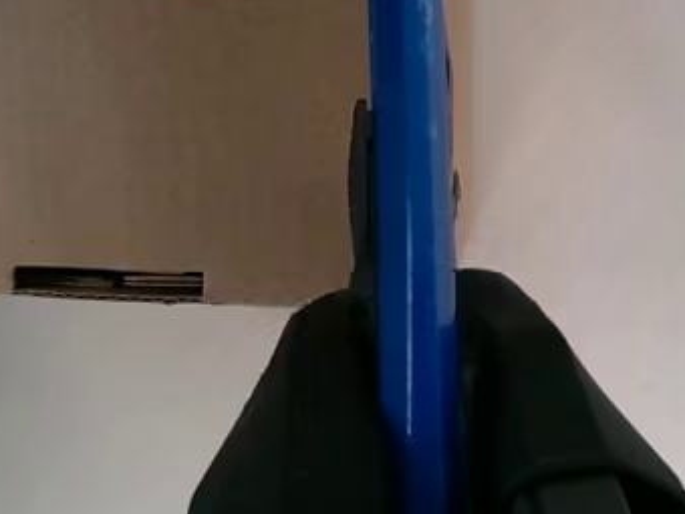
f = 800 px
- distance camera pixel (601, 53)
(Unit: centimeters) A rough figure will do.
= 18
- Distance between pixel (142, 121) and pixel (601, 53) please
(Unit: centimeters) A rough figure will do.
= 11
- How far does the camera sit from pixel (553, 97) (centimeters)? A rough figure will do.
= 18
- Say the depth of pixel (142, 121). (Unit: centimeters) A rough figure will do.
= 11
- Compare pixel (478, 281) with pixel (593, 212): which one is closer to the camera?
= pixel (478, 281)
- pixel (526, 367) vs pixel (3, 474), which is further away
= pixel (3, 474)
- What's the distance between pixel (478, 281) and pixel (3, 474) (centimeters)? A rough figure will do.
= 23
